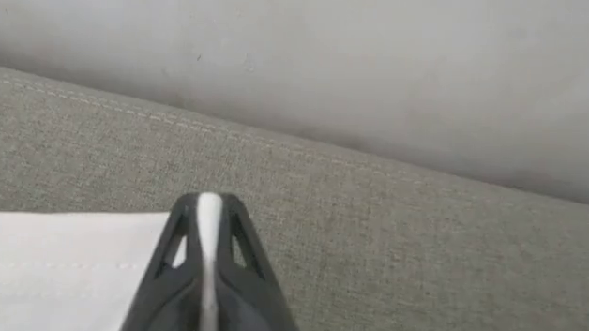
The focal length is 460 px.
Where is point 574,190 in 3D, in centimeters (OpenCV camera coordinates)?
(18.4, 1.7, 34.4)

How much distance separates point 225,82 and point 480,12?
0.507 feet

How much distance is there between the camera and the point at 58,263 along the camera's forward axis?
175 mm

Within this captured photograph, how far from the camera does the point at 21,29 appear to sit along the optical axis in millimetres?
293

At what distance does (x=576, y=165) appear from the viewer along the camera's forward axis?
31.9 centimetres

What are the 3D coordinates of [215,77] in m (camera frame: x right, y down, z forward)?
(-0.053, -0.058, 0.303)

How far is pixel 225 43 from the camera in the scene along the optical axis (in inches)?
10.68

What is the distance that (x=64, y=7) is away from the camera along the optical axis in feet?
0.87

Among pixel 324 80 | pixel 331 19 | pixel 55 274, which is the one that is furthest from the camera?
pixel 324 80

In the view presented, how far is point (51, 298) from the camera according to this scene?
17.3 cm

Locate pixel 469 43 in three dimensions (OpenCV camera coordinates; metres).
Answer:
(0.083, -0.059, 0.240)

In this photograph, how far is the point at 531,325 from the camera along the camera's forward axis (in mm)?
189

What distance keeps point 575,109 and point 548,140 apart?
0.03m

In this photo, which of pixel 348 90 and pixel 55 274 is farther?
pixel 348 90

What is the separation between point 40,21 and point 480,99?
0.28 meters

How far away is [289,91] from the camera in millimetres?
301

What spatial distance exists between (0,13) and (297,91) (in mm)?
207

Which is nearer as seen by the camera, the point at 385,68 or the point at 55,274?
the point at 55,274

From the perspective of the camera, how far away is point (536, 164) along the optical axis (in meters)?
0.32

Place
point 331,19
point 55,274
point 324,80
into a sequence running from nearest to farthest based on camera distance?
point 55,274 < point 331,19 < point 324,80

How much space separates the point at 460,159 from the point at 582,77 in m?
0.10

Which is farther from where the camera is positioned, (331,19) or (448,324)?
(331,19)

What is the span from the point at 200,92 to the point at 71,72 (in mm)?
102
